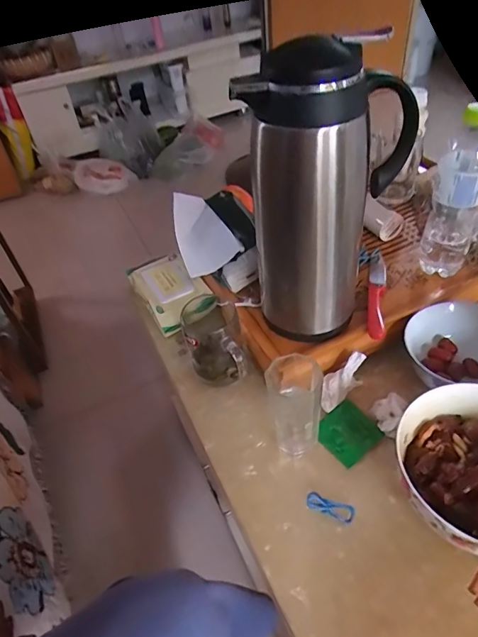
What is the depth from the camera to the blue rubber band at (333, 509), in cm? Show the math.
Opposite edges: (305, 499), (354, 517)
True size across the line of sight ≈ 5.7 cm
Apparent size = sqrt((354 - 305)^2 + (517 - 499)^2) = 52 px
Focal length ≈ 430 px
Depth = focal length * true size / apparent size = 430 * 5.7 / 52 = 47.1 cm
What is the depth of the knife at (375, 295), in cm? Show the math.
Opposite edges: (377, 251), (375, 341)
True size across the line of sight ≈ 12.9 cm
Apparent size = sqrt((377 - 375)^2 + (341 - 251)^2) = 90 px
Depth = focal length * true size / apparent size = 430 * 12.9 / 90 = 61.6 cm
